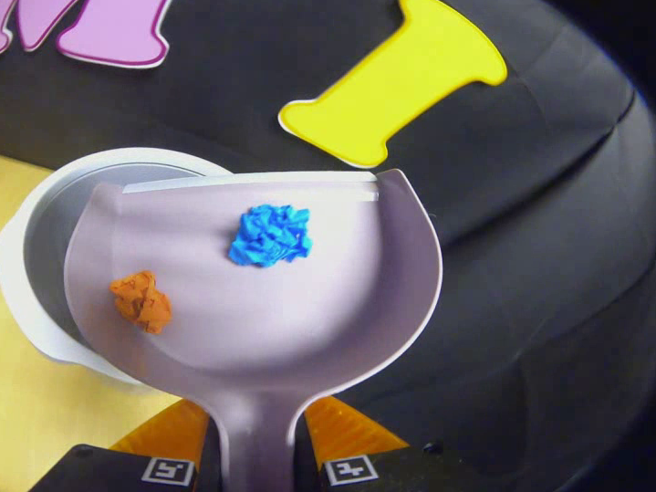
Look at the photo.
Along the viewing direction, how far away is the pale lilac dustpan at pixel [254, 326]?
It's roughly 0.150 m from the lens.
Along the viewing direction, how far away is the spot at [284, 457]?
It's roughly 0.079 m from the lens.
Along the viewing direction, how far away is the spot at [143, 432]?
It's roughly 0.070 m from the lens.
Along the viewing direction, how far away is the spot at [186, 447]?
It's roughly 0.068 m from the lens.
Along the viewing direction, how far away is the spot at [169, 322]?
It's roughly 0.139 m from the lens.
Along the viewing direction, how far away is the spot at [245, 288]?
It's roughly 0.157 m from the lens.
